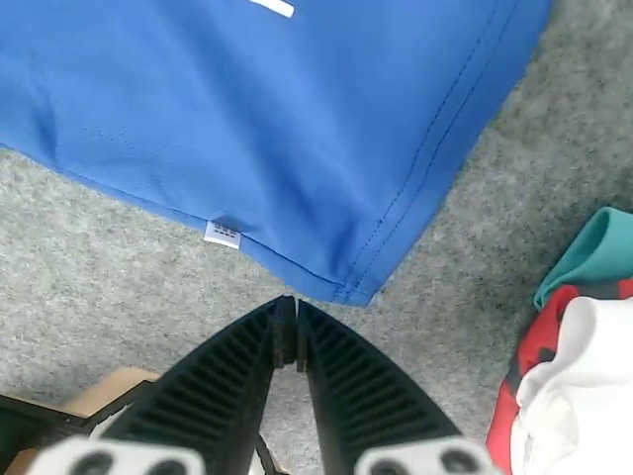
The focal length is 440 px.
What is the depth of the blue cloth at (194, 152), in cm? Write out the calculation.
Physical size ≈ 18.6 cm
Opposite edges: (22, 152), (467, 152)
Apparent size = 467 - 22 = 445 px
Depth = focal length · physical size / apparent size = 440 · 18.6 / 445 = 18.4 cm
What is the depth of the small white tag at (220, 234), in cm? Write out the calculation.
Physical size ≈ 1.6 cm
Opposite edges: (206, 230), (240, 240)
Apparent size = √((240 - 206)² + (240 - 230)²) = 35 px
Depth = focal length · physical size / apparent size = 440 · 1.6 / 35 = 20.1 cm
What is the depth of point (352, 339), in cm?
11.3
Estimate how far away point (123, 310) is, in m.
0.232
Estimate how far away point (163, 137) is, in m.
0.184
